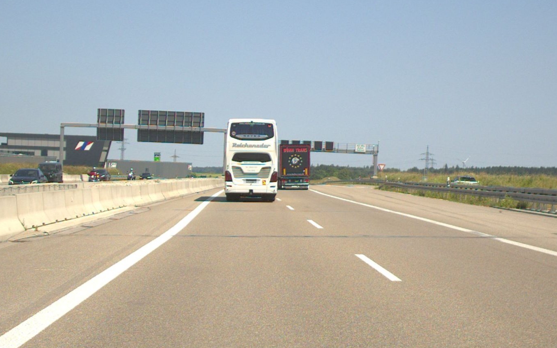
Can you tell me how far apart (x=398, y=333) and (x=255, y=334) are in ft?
4.47

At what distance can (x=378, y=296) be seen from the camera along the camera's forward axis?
1708 cm

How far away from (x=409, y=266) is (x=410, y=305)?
255 inches

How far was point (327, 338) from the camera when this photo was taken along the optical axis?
12.7 m

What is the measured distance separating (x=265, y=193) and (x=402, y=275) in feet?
151

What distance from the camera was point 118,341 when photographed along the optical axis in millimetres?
12469

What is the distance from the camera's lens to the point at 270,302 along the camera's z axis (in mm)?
16318

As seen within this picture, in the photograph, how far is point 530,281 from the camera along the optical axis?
1962 centimetres

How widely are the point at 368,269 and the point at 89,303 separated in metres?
6.77

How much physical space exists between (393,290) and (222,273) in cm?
349

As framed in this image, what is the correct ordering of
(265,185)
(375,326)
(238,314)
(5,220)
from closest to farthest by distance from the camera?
(375,326) → (238,314) → (5,220) → (265,185)

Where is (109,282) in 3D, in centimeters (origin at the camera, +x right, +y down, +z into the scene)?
(-226, 145, 1868)

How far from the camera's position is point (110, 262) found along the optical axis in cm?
2245

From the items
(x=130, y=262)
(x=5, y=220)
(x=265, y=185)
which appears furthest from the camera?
(x=265, y=185)

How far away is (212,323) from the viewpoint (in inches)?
549

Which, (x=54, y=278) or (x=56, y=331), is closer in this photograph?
(x=56, y=331)

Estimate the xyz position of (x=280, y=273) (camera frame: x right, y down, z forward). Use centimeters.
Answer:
(3, 147, 2068)

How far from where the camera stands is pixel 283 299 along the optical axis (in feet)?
54.7

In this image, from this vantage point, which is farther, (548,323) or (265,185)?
(265,185)

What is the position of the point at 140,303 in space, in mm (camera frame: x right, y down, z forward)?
(-1580, 1470, 15937)

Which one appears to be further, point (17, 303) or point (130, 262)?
point (130, 262)

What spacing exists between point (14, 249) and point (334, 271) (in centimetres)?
717

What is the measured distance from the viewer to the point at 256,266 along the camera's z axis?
22.1m
